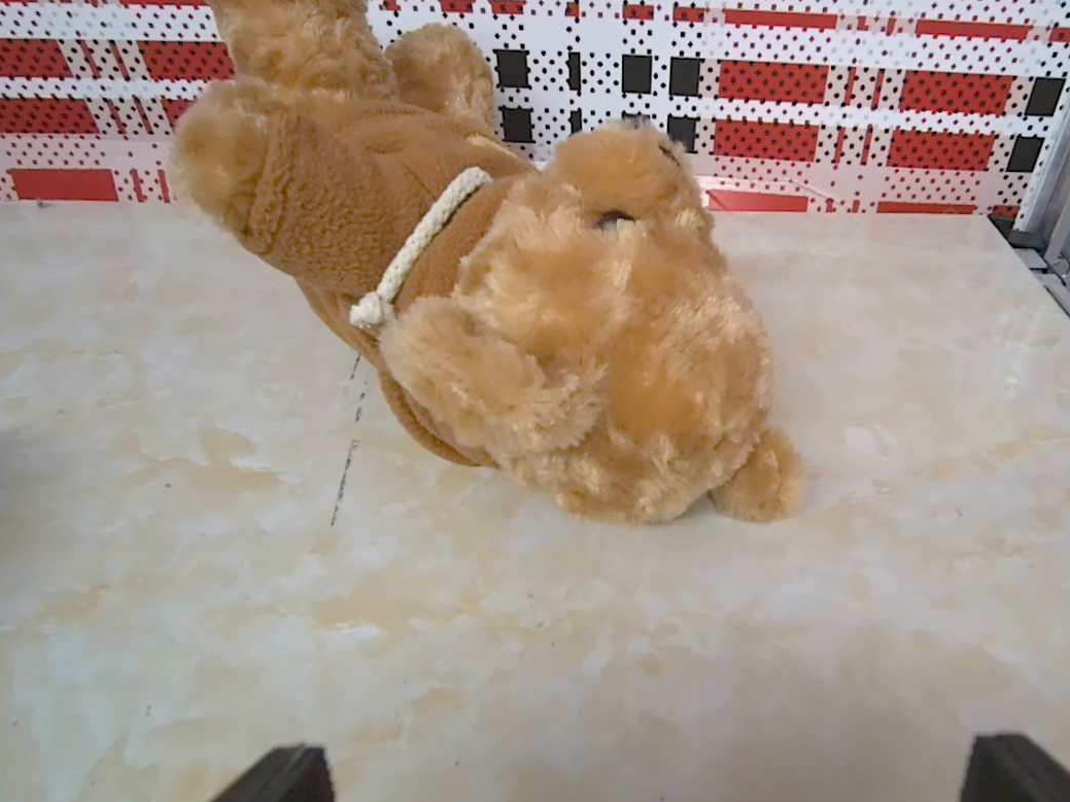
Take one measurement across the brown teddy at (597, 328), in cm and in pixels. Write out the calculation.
Actual span ≈ 21.7 cm
Edges: (236, 79), (800, 467)
Span in the image = √((800 − 236)² + (467 − 79)²) = 685 px
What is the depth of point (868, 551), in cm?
26.9
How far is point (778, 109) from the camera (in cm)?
45.2
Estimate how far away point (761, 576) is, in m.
0.258
